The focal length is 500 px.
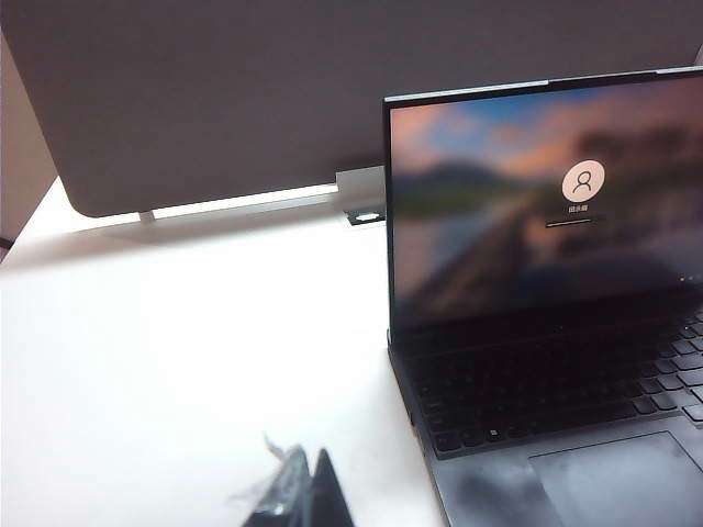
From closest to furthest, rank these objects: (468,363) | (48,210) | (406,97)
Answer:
(406,97) < (468,363) < (48,210)

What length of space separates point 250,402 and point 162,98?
456mm

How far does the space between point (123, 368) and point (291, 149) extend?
0.414m

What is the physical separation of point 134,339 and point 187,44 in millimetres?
388

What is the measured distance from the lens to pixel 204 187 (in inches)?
31.18

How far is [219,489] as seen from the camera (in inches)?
15.89

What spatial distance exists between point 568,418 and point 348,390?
19.8cm

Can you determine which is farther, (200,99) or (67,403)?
(200,99)

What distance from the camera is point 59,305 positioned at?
0.634 m

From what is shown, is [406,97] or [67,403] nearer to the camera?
[406,97]

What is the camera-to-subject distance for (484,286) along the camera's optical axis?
48.7 centimetres

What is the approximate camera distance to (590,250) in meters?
0.488

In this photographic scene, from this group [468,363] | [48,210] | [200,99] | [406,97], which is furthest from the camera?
[48,210]

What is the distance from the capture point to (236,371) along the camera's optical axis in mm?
517

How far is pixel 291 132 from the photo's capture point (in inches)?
30.31

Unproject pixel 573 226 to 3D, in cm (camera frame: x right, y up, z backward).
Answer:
(20.0, 3.6, -47.0)

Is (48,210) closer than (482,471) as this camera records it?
No

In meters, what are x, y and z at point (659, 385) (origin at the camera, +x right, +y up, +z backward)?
(0.265, -0.108, -0.445)

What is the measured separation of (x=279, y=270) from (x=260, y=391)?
0.724ft

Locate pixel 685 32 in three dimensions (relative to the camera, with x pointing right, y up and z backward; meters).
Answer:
(0.531, 0.381, -0.814)

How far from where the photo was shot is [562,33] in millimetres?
769

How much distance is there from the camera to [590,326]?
0.517 m

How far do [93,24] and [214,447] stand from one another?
538 millimetres
